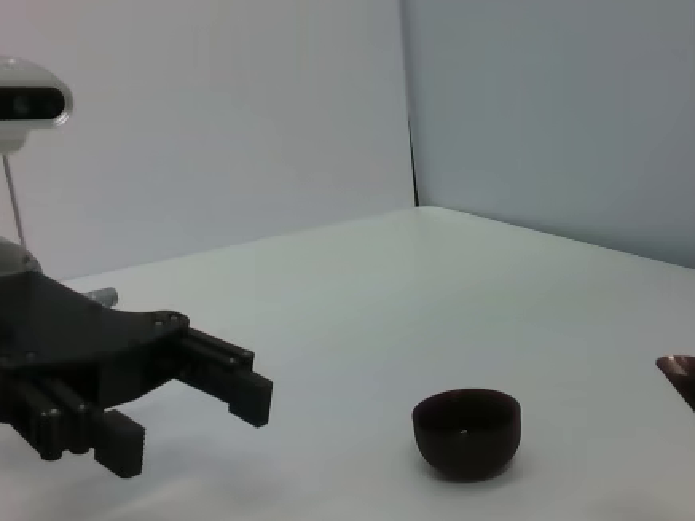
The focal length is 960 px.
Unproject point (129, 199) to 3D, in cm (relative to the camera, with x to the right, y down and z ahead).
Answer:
(-19.6, -5.5, 88.2)

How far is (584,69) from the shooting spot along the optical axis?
78.2cm

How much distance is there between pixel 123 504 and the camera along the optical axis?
0.454 m

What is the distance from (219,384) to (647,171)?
1.499 feet

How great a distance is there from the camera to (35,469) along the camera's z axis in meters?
0.502

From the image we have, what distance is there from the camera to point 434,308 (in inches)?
27.13

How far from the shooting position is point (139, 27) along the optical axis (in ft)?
2.802

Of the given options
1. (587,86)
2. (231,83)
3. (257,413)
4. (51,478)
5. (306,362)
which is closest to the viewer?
(257,413)

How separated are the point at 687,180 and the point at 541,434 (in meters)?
0.322

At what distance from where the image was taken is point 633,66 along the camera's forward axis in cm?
73.5

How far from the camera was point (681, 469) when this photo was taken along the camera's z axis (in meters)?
0.431

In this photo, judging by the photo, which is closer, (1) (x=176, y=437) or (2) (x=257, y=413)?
(2) (x=257, y=413)

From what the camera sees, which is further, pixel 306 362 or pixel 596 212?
pixel 596 212

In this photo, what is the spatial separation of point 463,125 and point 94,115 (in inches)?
13.52

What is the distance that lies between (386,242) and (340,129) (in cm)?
14.5

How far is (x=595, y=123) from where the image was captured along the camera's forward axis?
0.786 m

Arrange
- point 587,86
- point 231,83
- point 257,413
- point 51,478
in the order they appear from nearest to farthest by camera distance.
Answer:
point 257,413 → point 51,478 → point 587,86 → point 231,83

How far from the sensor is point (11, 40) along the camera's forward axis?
0.809 meters

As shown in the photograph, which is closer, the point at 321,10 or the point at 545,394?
the point at 545,394

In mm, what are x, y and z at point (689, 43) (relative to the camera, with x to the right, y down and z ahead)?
(246, -156, 687)

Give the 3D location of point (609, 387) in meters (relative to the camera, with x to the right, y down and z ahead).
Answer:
(0.144, 0.070, 0.525)

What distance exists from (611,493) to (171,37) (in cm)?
60.6

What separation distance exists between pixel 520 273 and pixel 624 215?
4.20 inches
